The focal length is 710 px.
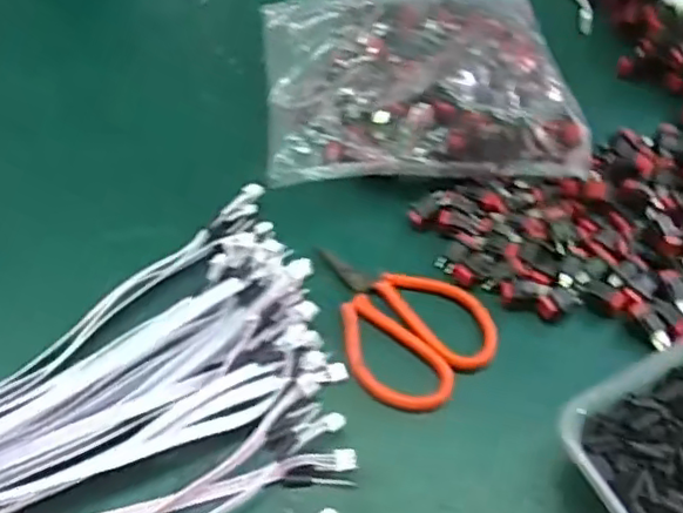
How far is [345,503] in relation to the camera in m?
0.33

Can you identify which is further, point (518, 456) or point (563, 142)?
point (563, 142)

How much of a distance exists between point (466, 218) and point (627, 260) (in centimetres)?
9.4

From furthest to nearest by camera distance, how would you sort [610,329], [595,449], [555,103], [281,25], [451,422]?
1. [281,25]
2. [555,103]
3. [610,329]
4. [451,422]
5. [595,449]

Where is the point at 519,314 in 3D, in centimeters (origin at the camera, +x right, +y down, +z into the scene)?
(9.9, 3.2, 39.2)

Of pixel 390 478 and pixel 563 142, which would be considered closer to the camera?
pixel 390 478

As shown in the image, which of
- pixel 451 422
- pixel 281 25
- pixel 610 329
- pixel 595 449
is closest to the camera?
pixel 595 449

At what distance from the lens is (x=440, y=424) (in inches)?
13.90

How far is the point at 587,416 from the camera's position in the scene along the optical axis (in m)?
0.32

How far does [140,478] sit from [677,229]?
31.8 centimetres

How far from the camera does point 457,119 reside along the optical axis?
1.399 ft

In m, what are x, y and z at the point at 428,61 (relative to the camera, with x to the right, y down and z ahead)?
(0.055, -0.123, 0.444)

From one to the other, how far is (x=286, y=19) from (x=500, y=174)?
0.20 m

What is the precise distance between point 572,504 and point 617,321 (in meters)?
0.11

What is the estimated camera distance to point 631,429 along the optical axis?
1.041 feet

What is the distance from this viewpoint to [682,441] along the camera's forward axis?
0.32 m

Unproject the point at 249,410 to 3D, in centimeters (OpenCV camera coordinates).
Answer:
(-4.5, 7.5, 34.9)

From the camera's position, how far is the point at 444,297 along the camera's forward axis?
0.39 meters

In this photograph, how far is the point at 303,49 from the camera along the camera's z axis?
1.613 ft

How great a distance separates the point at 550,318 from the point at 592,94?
0.711 feet

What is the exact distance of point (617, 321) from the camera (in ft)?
1.28

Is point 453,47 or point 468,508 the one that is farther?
point 453,47

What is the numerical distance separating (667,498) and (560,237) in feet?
0.49
